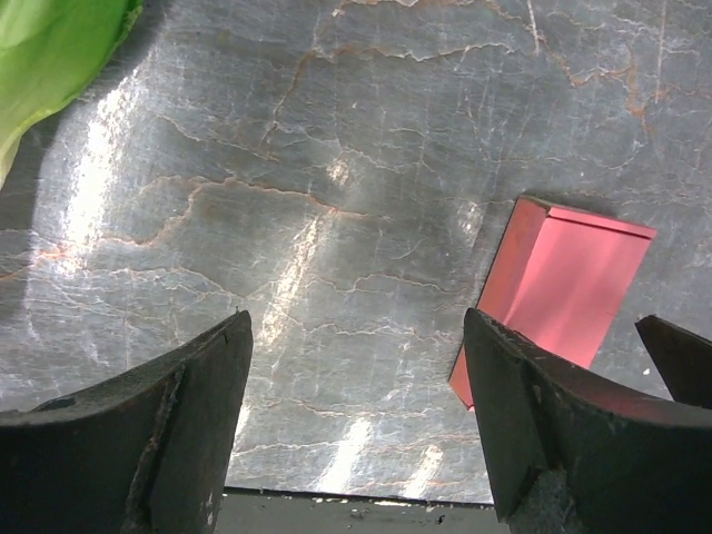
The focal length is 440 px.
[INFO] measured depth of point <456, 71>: 20.3 cm
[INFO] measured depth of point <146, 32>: 16.1 cm
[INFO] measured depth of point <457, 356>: 27.6 cm
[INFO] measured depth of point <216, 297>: 21.1 cm
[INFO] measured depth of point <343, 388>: 25.8 cm
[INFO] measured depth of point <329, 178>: 20.5 cm
